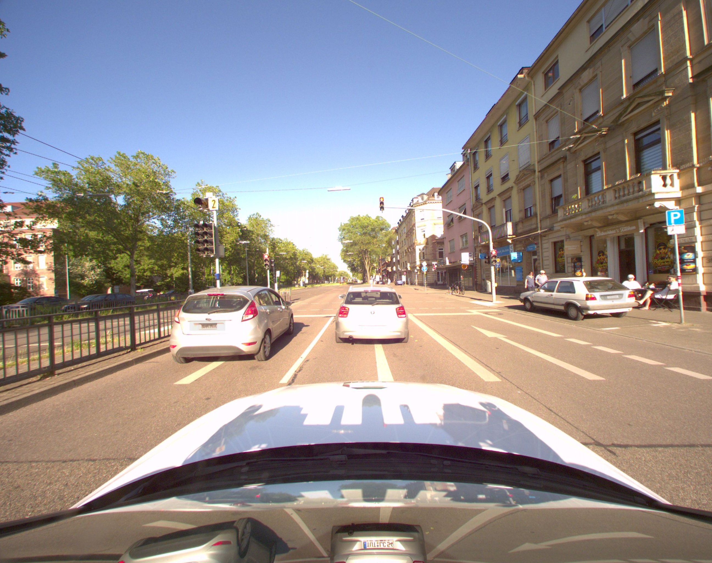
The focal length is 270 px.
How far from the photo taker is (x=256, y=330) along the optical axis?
4.85 meters

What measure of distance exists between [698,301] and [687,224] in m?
2.58

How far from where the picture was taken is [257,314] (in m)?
5.00

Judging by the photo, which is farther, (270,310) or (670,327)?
(670,327)

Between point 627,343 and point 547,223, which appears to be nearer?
point 627,343

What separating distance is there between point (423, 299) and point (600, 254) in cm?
991

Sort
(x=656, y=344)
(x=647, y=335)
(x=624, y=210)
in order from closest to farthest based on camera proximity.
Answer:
(x=656, y=344) < (x=647, y=335) < (x=624, y=210)

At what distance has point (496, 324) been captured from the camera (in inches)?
344

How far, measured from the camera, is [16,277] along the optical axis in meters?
52.8

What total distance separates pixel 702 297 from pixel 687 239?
1.97 meters

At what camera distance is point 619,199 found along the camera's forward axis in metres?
10.5

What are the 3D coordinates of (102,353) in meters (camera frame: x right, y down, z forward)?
(-5.27, 1.49, 5.43)

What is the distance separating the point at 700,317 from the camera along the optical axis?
7.88m

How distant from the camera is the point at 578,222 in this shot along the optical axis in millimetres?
13399

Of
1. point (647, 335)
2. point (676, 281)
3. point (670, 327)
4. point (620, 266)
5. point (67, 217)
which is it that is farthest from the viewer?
point (67, 217)

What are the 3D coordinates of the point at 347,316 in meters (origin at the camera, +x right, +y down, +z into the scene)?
(-0.31, 0.83, 6.06)

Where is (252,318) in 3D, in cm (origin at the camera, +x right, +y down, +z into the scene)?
(-197, 69, 484)

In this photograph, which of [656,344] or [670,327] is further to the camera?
[670,327]

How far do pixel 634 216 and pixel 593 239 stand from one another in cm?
264

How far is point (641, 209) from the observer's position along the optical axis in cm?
1064

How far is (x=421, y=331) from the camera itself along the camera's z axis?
309 inches

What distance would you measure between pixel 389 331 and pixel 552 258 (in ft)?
49.0

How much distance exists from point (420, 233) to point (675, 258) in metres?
42.4
